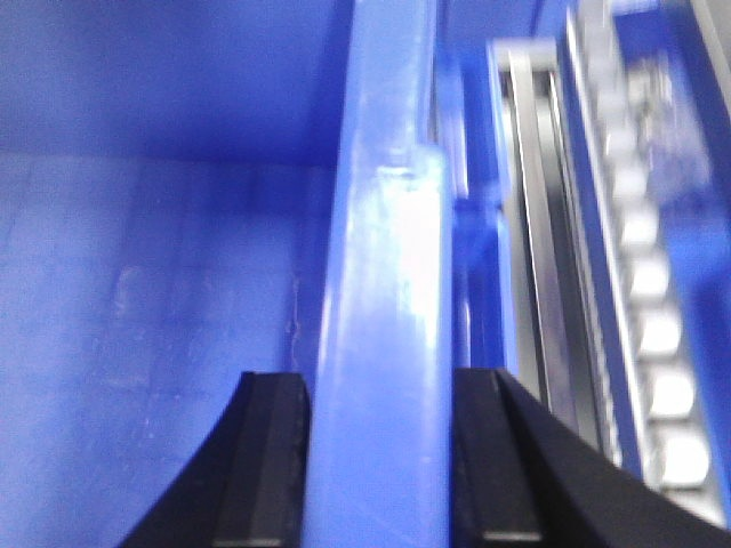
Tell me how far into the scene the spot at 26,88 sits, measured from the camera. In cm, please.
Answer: It's 25.6cm away.
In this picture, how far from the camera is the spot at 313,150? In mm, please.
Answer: About 291mm from the camera.
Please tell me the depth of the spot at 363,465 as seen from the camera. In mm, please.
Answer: Maybe 90mm.
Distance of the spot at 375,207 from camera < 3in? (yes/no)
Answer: No
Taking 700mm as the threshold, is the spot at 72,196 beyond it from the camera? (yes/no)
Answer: No
